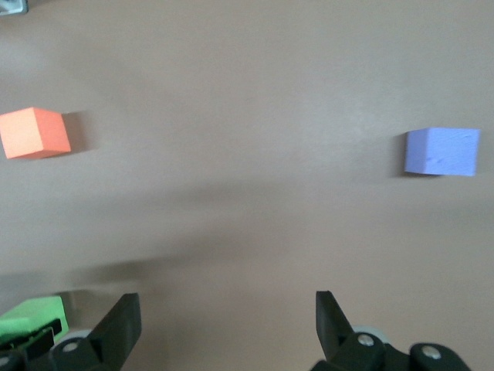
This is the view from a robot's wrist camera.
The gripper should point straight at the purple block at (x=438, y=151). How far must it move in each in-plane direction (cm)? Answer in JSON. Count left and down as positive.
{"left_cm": -25.2, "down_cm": -8.0}
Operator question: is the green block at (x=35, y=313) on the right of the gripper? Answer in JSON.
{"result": false}
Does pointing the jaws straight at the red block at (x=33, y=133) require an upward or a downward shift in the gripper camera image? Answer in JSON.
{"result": "up"}
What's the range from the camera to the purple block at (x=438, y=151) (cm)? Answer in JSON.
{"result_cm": 37.4}
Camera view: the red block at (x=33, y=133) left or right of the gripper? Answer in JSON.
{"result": "left"}
